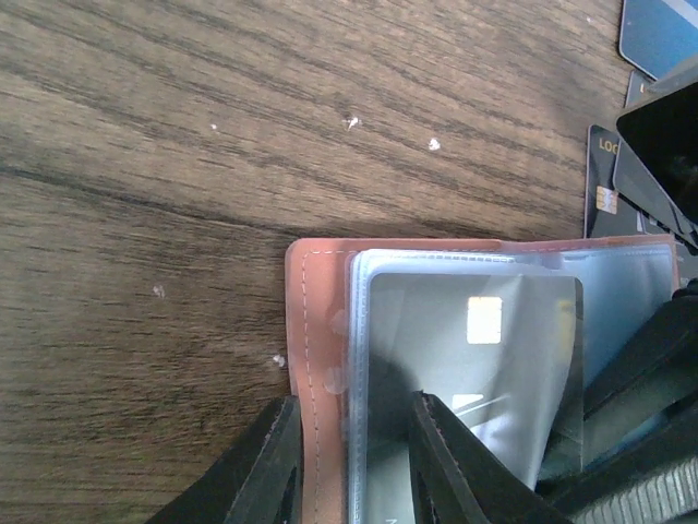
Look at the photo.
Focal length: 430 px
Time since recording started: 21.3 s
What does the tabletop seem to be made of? Wood, or a wood-look surface
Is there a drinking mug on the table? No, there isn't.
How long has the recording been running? The recording has been running for 21.3 seconds.
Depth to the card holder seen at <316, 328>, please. Approximately 9.7cm
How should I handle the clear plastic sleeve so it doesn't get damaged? Hold it gently by its edge and avoid pulling hard or creasing the thin plastic.
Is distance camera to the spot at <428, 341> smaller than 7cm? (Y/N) N
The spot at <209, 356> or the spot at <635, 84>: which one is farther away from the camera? The spot at <635, 84>
